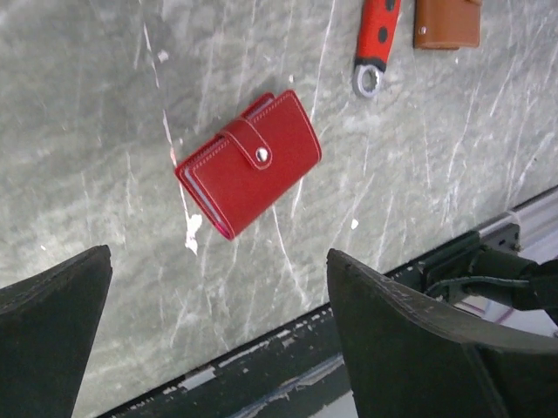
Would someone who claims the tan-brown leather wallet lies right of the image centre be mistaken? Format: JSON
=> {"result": "no"}
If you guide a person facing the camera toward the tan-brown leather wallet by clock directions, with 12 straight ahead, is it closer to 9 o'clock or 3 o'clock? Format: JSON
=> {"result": "9 o'clock"}
